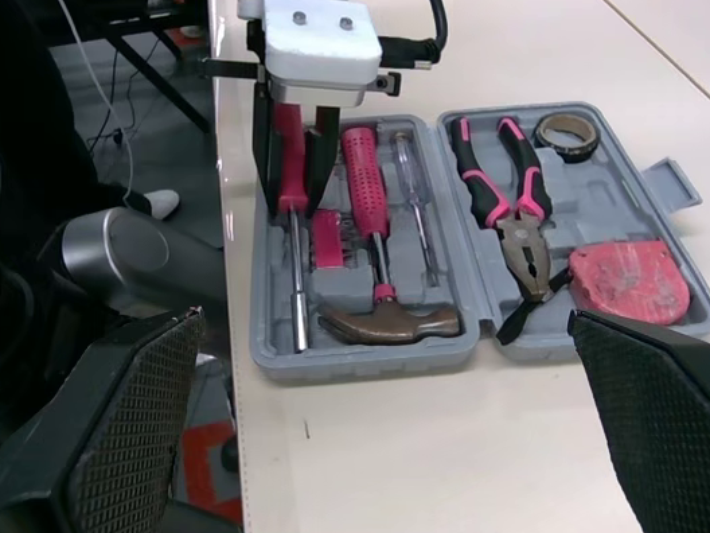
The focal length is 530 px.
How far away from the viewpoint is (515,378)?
0.27m

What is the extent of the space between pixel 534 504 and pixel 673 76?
1.231ft

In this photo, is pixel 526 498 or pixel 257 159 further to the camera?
pixel 257 159

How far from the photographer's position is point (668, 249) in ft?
0.96

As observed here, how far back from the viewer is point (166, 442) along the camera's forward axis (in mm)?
80

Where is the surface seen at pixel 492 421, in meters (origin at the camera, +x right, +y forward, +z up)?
(0.067, 0.256, -0.075)

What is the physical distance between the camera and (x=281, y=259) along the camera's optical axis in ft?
1.01

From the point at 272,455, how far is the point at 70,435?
20.4 cm

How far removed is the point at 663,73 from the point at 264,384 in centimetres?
40.6

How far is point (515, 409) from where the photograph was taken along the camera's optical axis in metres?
0.26

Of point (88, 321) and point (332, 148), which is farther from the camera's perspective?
point (88, 321)

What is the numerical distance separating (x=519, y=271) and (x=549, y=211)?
54mm

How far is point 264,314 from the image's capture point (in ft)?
0.92

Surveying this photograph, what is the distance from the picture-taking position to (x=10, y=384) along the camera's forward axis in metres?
0.31

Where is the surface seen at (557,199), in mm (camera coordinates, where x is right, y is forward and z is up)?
(125, 329, 41)

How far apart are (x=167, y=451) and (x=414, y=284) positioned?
22.1 cm

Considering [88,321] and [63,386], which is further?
[88,321]

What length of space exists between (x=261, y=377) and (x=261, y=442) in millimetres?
34

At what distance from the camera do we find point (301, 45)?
0.692 ft

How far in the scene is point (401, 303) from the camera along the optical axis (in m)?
0.29

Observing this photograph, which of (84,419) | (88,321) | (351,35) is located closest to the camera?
(84,419)

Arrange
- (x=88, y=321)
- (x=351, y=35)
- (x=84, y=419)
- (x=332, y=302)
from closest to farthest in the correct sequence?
1. (x=84, y=419)
2. (x=351, y=35)
3. (x=332, y=302)
4. (x=88, y=321)

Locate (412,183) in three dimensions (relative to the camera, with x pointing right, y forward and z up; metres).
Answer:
(0.037, 0.345, 0.053)
